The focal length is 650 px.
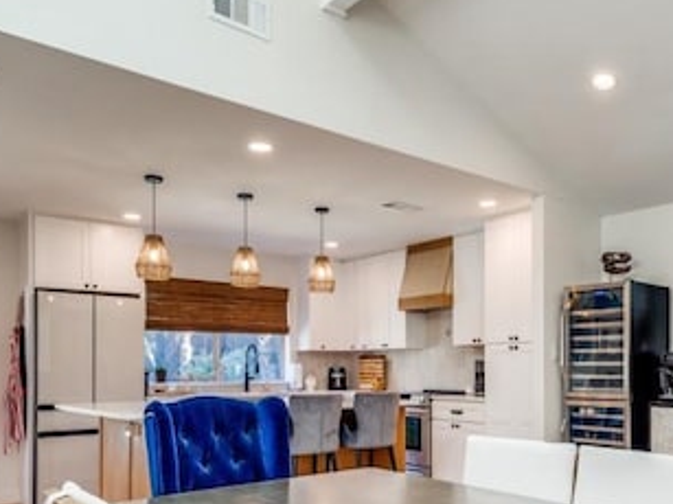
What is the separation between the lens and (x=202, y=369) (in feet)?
22.8

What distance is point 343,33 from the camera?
3.81 m

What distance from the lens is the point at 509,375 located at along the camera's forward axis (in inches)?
194

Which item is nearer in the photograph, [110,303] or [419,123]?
[419,123]

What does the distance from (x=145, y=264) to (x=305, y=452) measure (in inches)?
64.0

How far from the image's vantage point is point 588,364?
4.56 m

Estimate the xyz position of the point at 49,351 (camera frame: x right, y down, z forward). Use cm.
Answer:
(-224, 83, 547)

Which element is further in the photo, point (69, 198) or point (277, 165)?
point (69, 198)

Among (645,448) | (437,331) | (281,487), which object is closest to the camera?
(281,487)

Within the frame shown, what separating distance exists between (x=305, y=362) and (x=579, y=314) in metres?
3.68

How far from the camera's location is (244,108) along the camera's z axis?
342cm

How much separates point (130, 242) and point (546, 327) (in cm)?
367

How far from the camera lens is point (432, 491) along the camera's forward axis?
2.07 metres

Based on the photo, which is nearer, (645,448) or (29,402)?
(645,448)

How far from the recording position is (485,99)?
434 centimetres

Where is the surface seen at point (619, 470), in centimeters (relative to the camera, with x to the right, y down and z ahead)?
(88, 67, 185)

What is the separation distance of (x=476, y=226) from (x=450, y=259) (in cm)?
57

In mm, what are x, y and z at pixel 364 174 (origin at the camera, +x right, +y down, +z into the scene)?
(209, -481, 4379)

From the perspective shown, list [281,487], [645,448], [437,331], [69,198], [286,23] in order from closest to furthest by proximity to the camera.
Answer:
[281,487] < [286,23] < [645,448] < [69,198] < [437,331]

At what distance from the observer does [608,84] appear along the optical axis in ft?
12.7

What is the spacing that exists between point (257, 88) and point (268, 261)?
4073 millimetres

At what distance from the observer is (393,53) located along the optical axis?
13.2ft

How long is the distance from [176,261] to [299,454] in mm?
2910
